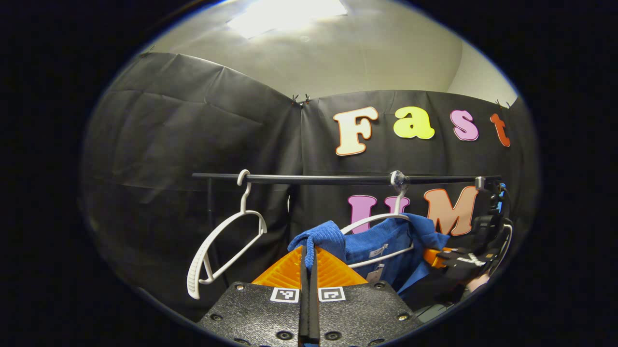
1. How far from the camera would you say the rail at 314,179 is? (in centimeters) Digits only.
25.6
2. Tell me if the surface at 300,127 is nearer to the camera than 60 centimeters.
No
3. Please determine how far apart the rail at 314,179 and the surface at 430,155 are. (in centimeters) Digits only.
67.2
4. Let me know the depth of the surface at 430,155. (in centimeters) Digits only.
57.3
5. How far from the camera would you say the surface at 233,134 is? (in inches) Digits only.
23.9
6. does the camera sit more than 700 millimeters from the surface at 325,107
Yes
